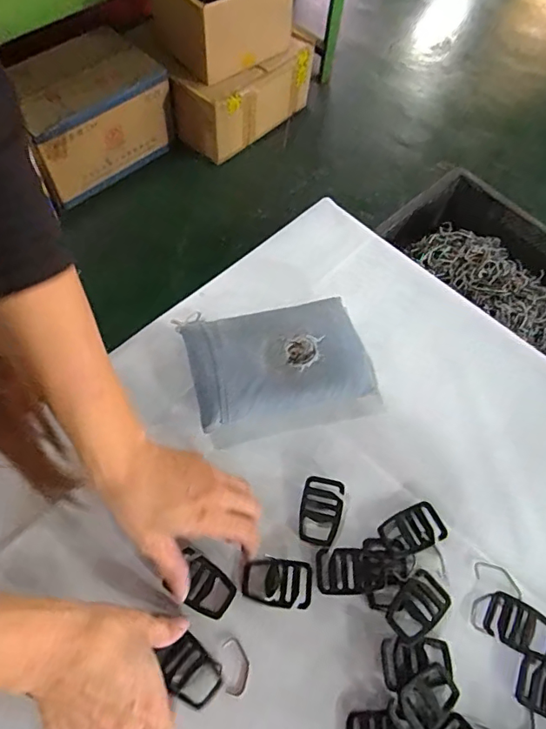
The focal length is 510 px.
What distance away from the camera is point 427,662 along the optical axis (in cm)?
38.2

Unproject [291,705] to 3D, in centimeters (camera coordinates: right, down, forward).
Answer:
(1.4, 24.9, 37.1)

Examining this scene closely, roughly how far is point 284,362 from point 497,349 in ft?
0.757

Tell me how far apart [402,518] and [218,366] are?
0.680 ft

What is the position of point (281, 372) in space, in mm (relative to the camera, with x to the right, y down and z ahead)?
(8, 8, 466)

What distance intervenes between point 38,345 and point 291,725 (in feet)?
1.037

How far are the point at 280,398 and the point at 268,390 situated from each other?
14 millimetres

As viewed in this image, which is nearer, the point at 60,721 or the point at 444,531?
the point at 60,721

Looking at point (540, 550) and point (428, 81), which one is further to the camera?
point (428, 81)

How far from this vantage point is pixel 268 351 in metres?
0.475

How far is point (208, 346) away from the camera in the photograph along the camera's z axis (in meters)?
0.473

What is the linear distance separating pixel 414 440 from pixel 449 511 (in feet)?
0.226

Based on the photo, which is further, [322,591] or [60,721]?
[322,591]

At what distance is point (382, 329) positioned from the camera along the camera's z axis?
1.761 feet

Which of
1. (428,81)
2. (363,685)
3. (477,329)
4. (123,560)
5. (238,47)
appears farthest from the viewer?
(428,81)

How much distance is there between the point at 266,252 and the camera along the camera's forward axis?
1.923ft

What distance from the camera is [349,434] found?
473mm

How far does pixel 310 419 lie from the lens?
1.543 feet

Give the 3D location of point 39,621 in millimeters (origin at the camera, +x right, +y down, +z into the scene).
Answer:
(-130, 143, 284)

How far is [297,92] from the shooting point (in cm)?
157.4

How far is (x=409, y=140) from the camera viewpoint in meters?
1.703

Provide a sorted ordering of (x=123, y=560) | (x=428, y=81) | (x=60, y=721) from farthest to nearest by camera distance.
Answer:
(x=428, y=81) → (x=123, y=560) → (x=60, y=721)

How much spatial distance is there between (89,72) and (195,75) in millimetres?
276
